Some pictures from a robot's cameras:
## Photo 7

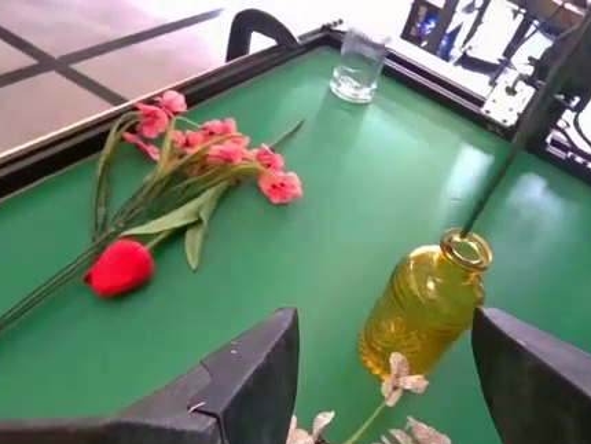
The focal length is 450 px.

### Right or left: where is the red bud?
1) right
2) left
2

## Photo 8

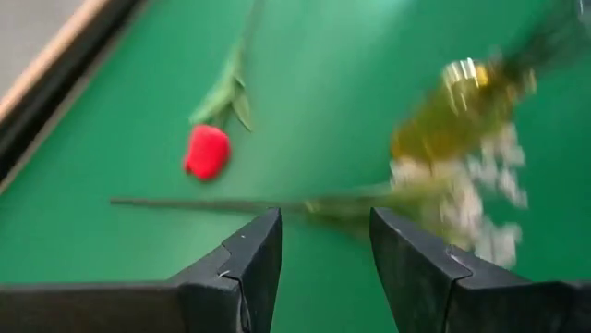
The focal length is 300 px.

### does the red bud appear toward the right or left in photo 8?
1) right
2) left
2

